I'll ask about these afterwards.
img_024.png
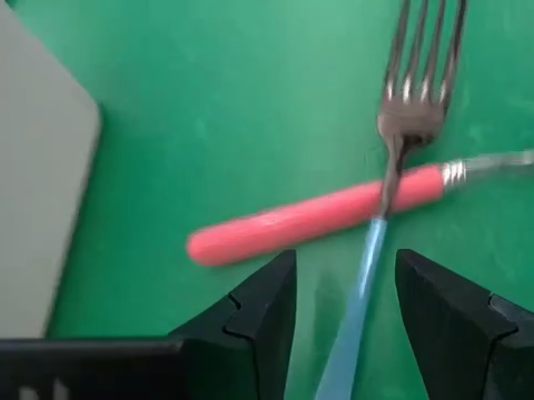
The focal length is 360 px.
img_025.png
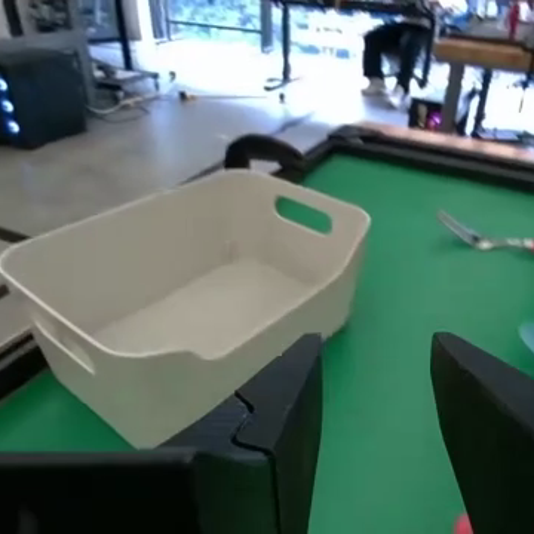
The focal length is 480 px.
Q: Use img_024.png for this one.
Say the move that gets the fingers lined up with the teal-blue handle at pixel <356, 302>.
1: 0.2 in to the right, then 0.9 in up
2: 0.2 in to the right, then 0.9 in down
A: 2
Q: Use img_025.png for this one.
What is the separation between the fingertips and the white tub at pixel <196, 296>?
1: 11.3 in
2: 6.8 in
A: 1
